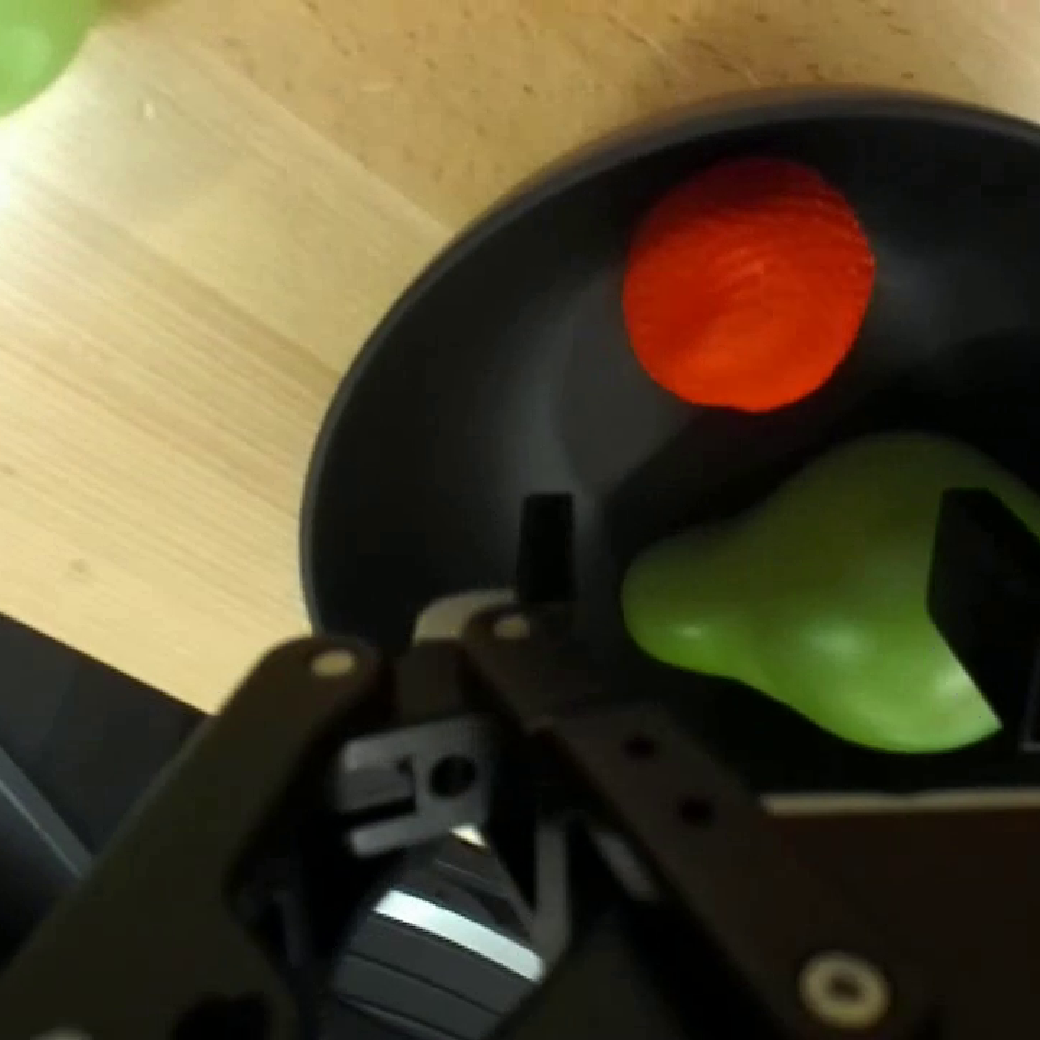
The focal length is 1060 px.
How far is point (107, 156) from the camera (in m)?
0.21
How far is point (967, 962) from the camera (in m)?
0.08
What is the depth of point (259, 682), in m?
0.11
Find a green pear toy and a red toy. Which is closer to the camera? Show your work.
Green pear toy: at (844, 592), depth ~ 19.8 cm
Red toy: at (750, 285), depth ~ 16.5 cm
Compare the depths: 16.5 < 19.8
Closer to the camera: red toy
